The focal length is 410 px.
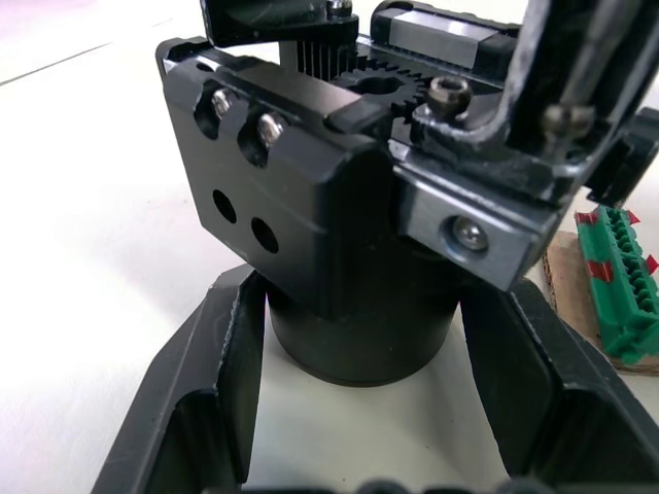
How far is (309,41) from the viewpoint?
0.074 m

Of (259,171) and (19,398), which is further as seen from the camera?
(19,398)

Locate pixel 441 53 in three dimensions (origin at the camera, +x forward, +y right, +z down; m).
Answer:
(0.072, 0.020, -0.034)

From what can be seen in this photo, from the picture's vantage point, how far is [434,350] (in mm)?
98

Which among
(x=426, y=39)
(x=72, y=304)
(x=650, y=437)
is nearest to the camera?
(x=650, y=437)

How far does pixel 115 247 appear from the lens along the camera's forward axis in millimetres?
121

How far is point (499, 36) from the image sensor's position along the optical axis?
70 mm

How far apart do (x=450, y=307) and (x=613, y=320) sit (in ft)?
0.153

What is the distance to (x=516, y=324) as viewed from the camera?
0.066 metres

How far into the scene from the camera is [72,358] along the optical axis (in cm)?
9.6

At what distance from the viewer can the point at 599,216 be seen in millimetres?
117

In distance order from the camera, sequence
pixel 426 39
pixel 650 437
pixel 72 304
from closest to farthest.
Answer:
pixel 650 437 → pixel 426 39 → pixel 72 304

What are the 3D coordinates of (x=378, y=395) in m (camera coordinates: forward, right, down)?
(0.093, 0.012, 0.035)

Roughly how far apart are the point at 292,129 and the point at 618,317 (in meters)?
0.092

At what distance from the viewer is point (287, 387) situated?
3.67 inches

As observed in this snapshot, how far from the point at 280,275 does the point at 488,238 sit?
3.3 cm

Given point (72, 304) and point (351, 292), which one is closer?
point (351, 292)

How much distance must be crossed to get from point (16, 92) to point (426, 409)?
0.747 feet

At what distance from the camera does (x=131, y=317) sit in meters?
0.104

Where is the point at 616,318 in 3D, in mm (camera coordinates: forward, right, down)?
(97, 70, 18)
